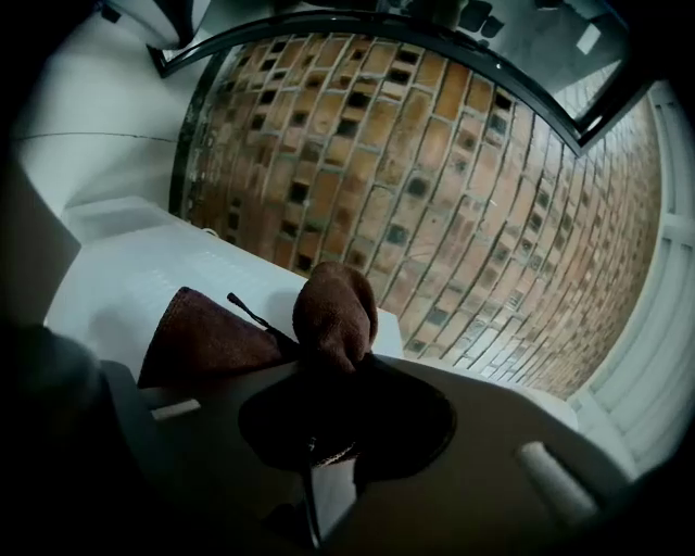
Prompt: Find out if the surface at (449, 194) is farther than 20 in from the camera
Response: Nope

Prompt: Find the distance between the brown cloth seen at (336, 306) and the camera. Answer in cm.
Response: 10.7 cm

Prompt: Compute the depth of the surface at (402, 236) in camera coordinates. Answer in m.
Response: 0.331 m

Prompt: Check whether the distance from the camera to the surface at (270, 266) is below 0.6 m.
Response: Yep

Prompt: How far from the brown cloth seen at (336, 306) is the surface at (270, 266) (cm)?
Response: 16.6 cm

